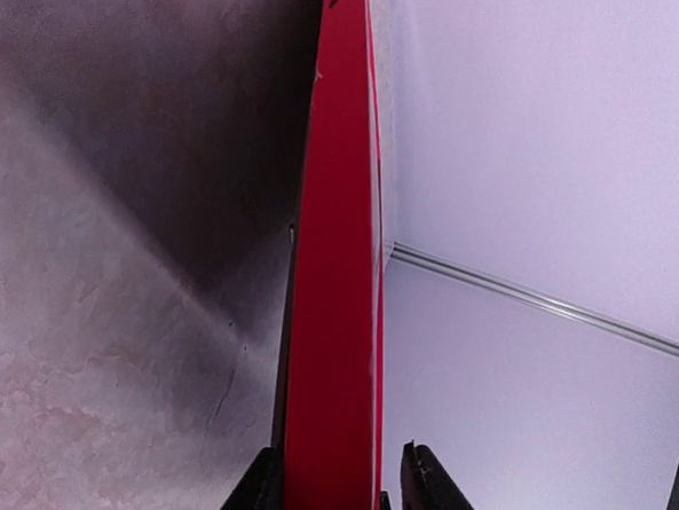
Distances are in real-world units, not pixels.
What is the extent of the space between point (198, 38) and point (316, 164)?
0.143m

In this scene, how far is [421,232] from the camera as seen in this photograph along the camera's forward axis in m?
0.923

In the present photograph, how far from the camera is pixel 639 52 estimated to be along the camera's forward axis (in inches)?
13.61

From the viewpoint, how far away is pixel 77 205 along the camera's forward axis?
0.162m

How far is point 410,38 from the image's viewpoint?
49.3cm

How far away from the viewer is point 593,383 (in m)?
0.827

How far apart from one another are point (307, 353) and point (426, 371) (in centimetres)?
87.2

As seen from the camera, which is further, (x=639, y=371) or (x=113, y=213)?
(x=639, y=371)

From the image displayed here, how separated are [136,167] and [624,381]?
43.25 inches

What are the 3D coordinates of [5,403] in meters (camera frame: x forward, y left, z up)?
(0.140, 0.163, -0.071)

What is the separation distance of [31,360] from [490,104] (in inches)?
23.54

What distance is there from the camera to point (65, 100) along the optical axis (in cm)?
13.7

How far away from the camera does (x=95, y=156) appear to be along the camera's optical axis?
164 mm

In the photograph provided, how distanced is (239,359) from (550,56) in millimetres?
507

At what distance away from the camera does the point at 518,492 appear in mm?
739

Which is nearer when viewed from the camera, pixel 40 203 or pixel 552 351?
pixel 40 203

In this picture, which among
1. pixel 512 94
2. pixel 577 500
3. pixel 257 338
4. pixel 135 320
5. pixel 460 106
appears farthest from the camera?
pixel 577 500

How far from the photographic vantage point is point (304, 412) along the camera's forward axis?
8.6 cm

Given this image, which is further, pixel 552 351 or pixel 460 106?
pixel 552 351

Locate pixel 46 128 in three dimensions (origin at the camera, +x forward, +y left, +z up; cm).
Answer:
(13.3, 12.2, 5.3)

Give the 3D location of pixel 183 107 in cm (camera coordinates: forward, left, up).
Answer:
(20.9, 8.8, 8.4)

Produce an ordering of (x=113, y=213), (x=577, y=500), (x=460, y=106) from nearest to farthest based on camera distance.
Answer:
(x=113, y=213) < (x=460, y=106) < (x=577, y=500)

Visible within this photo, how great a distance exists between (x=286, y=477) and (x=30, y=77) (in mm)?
167
